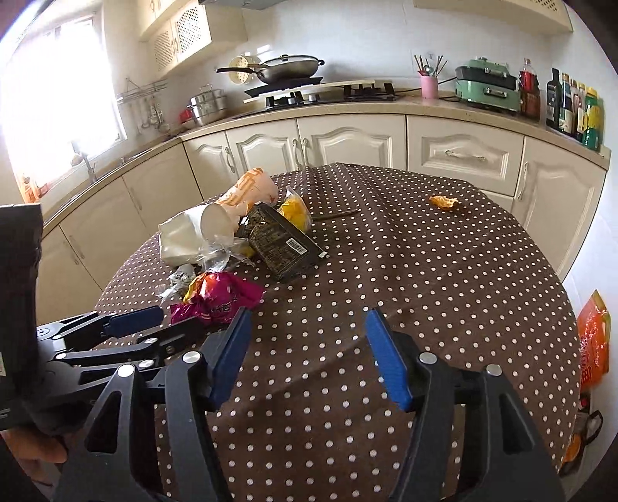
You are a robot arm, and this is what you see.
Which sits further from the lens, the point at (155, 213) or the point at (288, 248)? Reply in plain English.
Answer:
The point at (155, 213).
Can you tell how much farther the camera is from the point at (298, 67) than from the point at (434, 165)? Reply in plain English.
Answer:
That's about 8.1in.
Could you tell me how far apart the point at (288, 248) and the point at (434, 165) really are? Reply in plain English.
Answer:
My estimate is 26.7in.
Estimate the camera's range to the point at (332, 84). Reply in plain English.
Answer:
30.5in.
